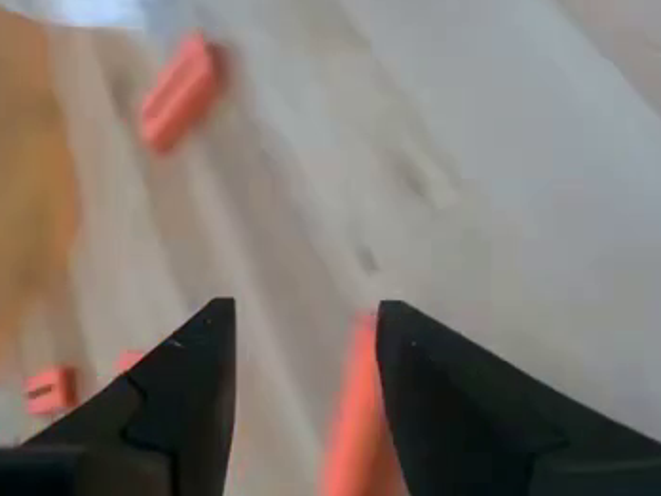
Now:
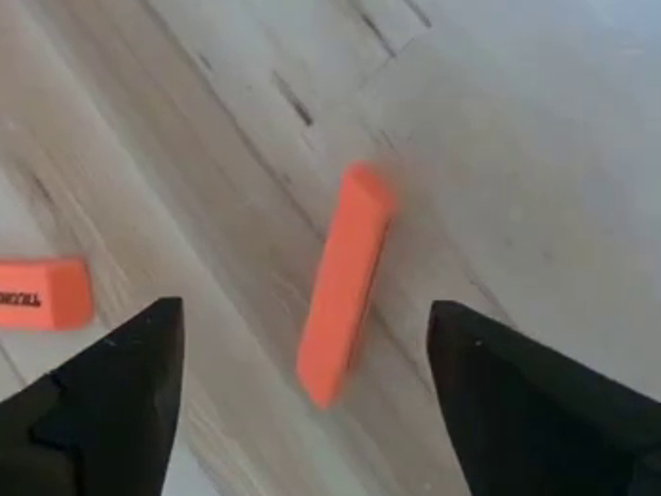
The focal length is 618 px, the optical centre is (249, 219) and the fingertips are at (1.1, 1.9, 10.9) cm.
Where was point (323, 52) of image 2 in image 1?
[380, 209]
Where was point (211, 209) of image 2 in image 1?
[299, 340]
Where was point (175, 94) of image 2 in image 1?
[283, 238]
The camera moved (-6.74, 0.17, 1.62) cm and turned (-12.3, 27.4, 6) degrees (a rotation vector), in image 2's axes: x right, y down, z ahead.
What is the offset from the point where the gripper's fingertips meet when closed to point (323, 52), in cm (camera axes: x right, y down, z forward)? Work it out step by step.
Same point in image 1: (380, 209)
Lens distortion: small
With the camera's turn undone = (380, 209) rotated by (12.3, -27.4, -6) degrees = (68, 72)
Parallax in x = 68 - 323 = -255 px
Pixels from centre = 68 - 249 = -181 px
Depth = (focal length * move right - pixels from centre * move ahead) / parallax = (618 * (-6.74) - (-181) * 1.62) / (-255) = (-4165.32 - (-293.22)) / (-255) = -3872.1 / (-255) = 15.2 cm
Right of the camera = (x - centre x) * depth / focal length = (323 - 249) * 15.2 / 618 = 1.8 cm
Down from the camera = (y - centre y) * depth / focal length = (52 - 219) * 15.2 / 618 = -4.1 cm
Offset = (right, down, depth) - fingertips = (1.8, -4.1, 15.2) - (1.1, 1.9, 10.9) = (0.7, -6.0, 4.3) cm
Would closing now pinch that exact spot? no
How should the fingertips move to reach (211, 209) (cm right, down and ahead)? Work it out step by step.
Same point in image 1: (299, 340)
Lens distortion: small
With the camera's turn undone = (299, 340) rotated by (12.3, -27.4, -6) degrees = (-3, 218)
Parallax in x = -3 - 211 = -214 px
Pixels from centre = -3 - 249 = -252 px
Depth = (focal length * move right - pixels from centre * move ahead) / parallax = (618 * (-6.74) - (-252) * 1.62) / (-214) = (-4165.32 - (-408.24)) / (-214) = -3757.08 / (-214) = 17.6 cm
Right of the camera = (x - centre x) * depth / focal length = (211 - 249) * 17.6 / 618 = -1.1 cm
Down from the camera = (y - centre y) * depth / focal length = (209 - 219) * 17.6 / 618 = -0.3 cm
Offset = (right, down, depth) - fingertips = (-1.1, -0.3, 17.6) - (1.1, 1.9, 10.9) = (-2.2, -2.2, 6.7) cm
Would closing now pinch that exact spot? no
